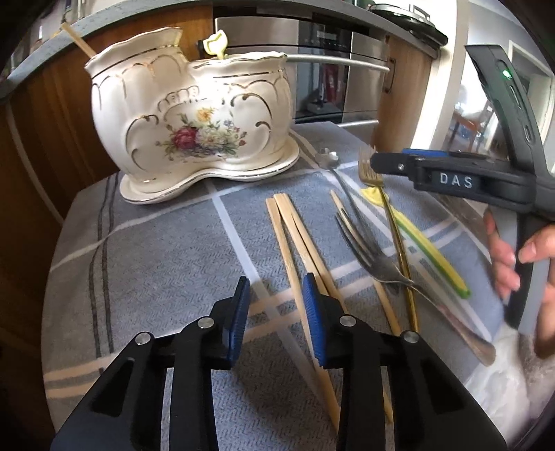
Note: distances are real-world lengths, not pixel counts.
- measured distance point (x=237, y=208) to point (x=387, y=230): 5 inches.
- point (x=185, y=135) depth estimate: 5 inches.
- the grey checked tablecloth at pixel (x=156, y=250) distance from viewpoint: 6 inches.
